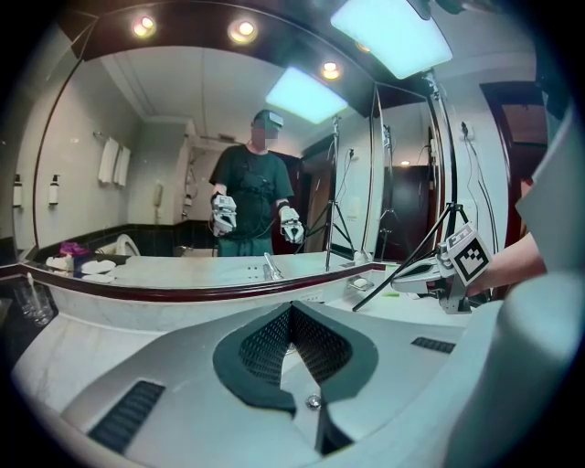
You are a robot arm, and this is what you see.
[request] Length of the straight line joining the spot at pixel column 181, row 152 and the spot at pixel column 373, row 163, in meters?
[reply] 1.92 m.
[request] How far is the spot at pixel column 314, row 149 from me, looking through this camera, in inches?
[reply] 72 in.
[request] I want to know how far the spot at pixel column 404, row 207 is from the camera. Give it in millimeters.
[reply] 705 mm.
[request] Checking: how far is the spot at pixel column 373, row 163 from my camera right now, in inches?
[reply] 34 in.
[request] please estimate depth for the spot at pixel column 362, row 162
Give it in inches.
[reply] 37 in.
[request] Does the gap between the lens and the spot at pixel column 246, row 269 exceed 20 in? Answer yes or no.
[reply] Yes.
